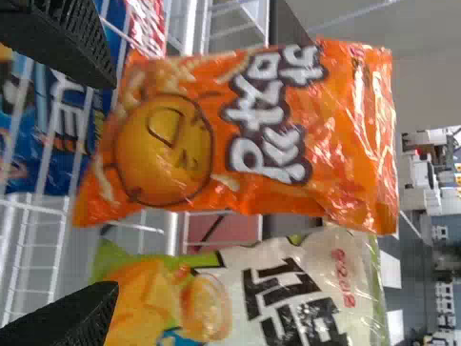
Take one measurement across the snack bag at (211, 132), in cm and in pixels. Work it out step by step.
True span ≈ 20.6 cm
Endpoints: (104, 130), (393, 137)
Span in pixels = √((393 − 104)² + (137 − 130)²) = 289 px
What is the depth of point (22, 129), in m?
0.316
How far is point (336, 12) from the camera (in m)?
1.551
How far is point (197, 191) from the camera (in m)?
0.252
